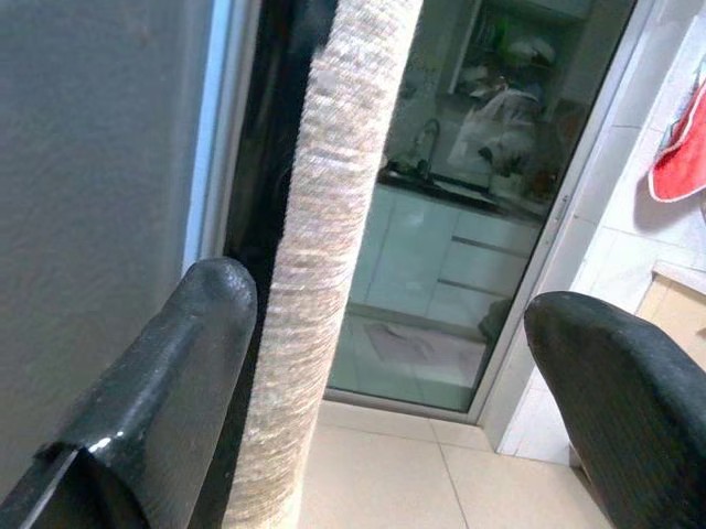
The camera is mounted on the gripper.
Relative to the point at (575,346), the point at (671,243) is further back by 1.06m.
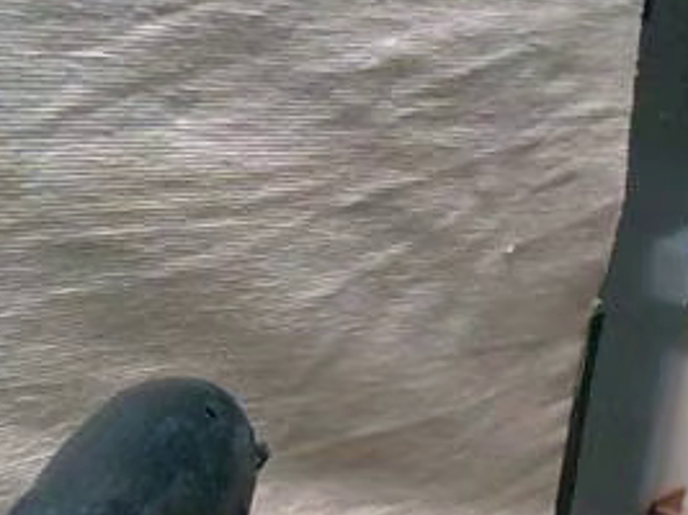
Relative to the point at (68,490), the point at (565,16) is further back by 0.31m.
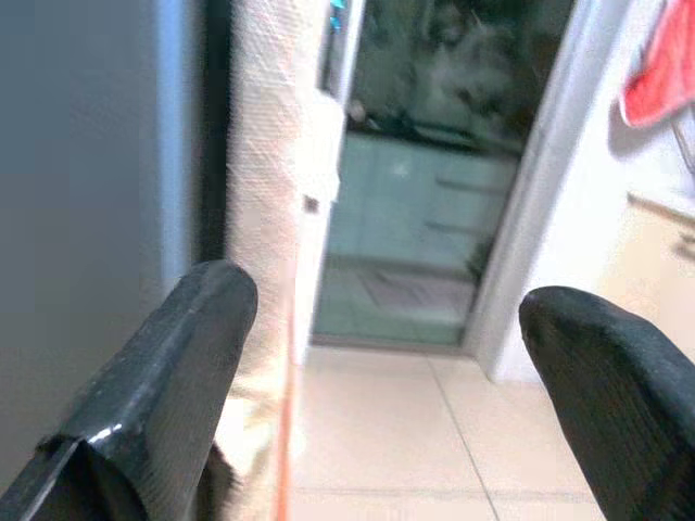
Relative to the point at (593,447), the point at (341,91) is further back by 0.98m.
